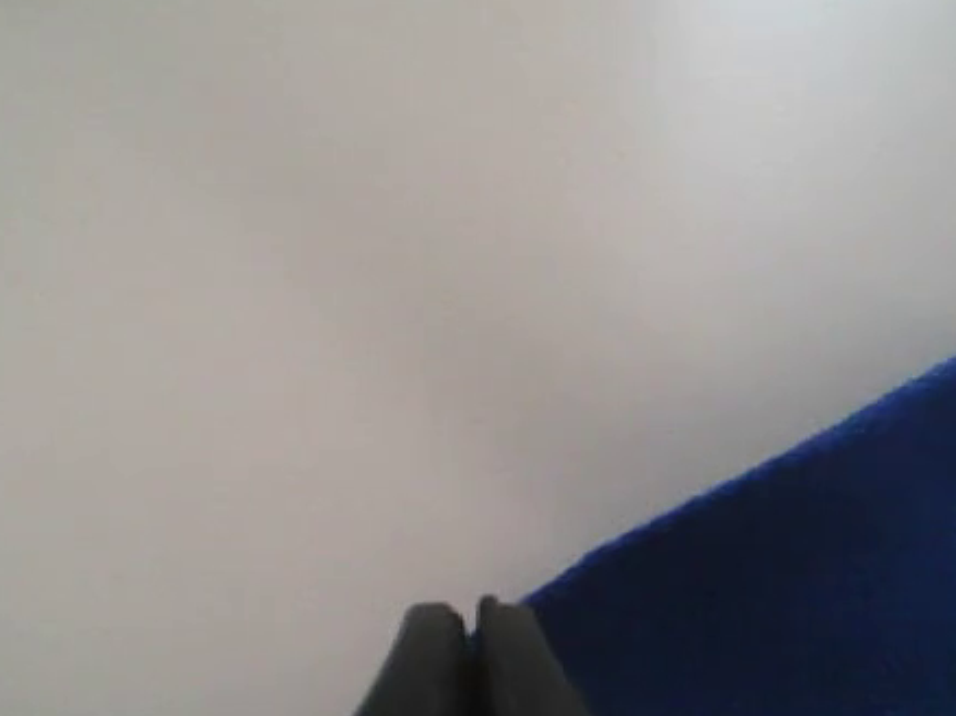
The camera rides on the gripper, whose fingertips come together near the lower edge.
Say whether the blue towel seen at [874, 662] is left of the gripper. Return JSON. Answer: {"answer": false}
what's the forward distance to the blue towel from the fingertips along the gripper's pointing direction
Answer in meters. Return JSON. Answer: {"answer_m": 0.037}
